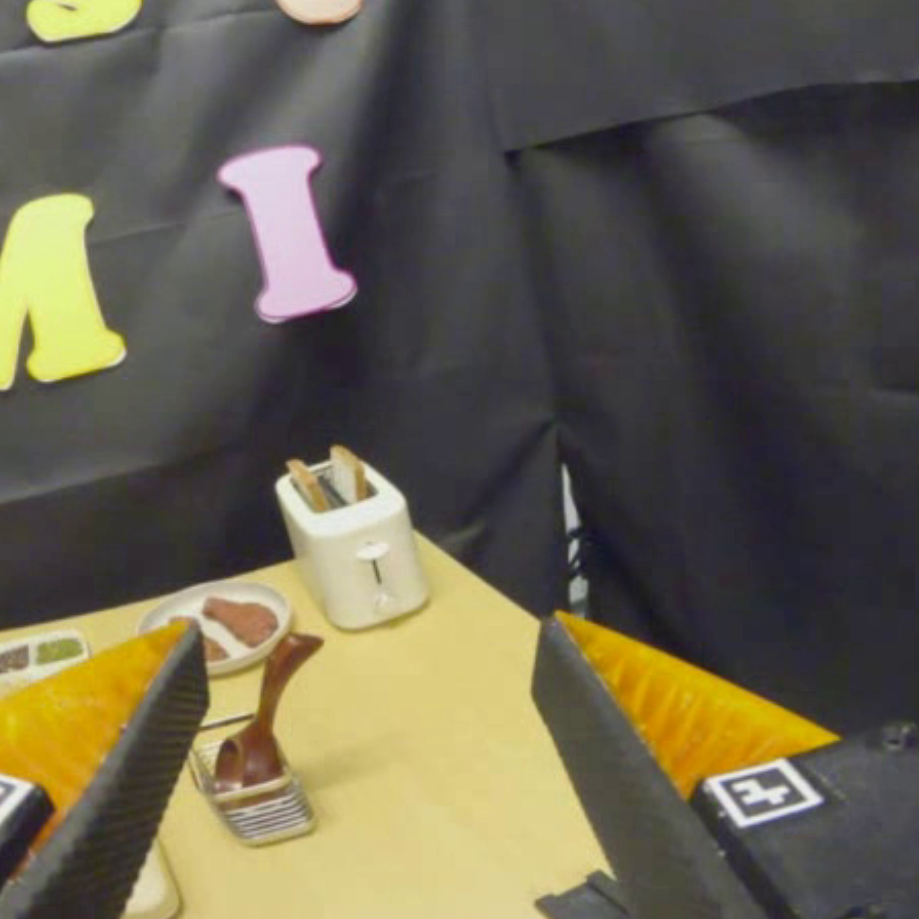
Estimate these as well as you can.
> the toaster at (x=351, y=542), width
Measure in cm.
Approximately 13.8 centimetres.
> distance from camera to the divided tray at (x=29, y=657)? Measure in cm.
Approximately 71.4 centimetres.
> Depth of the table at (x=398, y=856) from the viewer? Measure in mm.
Approximately 378 millimetres.
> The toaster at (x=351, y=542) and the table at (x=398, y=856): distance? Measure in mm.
Approximately 385 millimetres.
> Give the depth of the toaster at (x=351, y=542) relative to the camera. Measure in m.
Approximately 0.694 metres.
